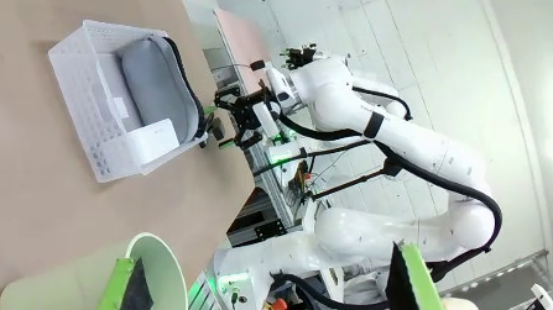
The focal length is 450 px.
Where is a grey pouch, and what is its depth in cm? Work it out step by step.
Location: (155, 78)
Opposite edges: (140, 39), (183, 143)
Size in the image = sqrt((183 - 140)^2 + (143 - 39)^2) = 113 px
Actual size: about 18.8 cm
Distance from the camera = focal length * actual size / size in the image = 450 * 18.8 / 113 = 74.9 cm
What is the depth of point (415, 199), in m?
3.282
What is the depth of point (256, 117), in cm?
97.6
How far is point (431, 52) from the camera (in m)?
3.054
